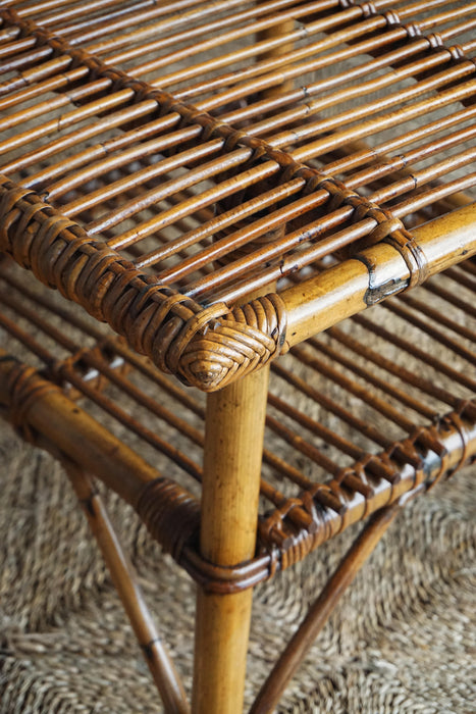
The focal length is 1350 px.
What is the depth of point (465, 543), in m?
0.924
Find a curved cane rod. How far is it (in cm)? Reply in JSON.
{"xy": [323, 610], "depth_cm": 74.6}
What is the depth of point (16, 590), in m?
0.886
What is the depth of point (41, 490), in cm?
96.2
